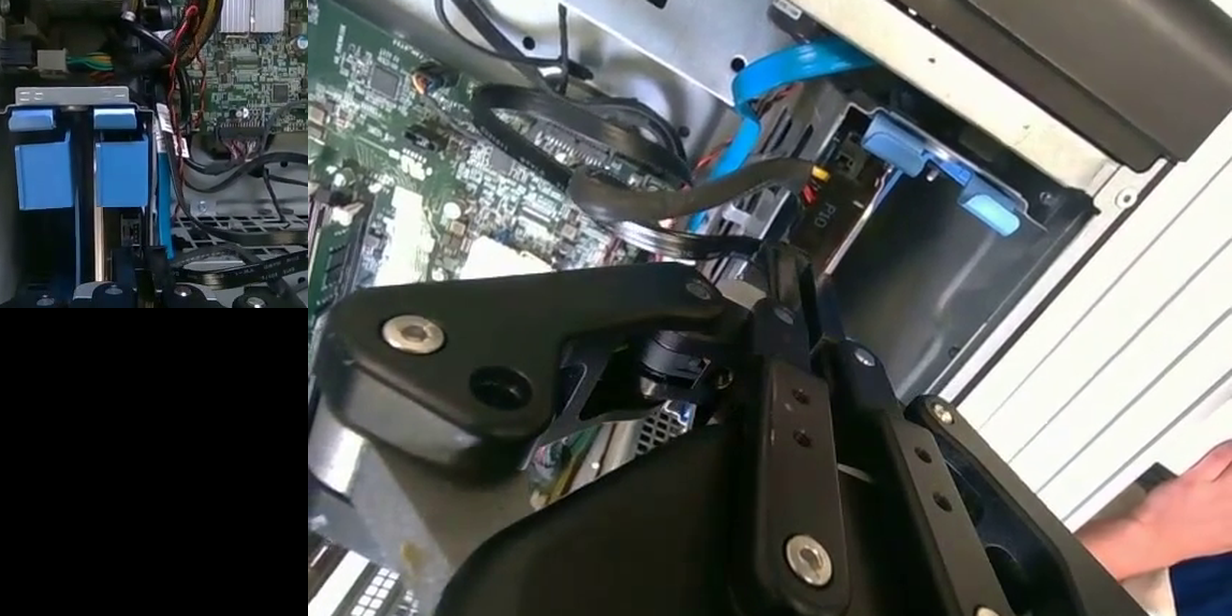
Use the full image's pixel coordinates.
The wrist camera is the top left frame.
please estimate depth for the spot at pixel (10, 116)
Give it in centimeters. About 16.1 cm
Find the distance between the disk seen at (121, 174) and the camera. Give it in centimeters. About 16.1 cm
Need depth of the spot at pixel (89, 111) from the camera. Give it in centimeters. About 16.9 cm
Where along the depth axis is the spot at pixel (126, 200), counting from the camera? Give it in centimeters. About 16.2 cm
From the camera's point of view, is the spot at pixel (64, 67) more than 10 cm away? Yes
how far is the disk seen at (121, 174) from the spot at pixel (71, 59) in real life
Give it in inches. About 3.5 in
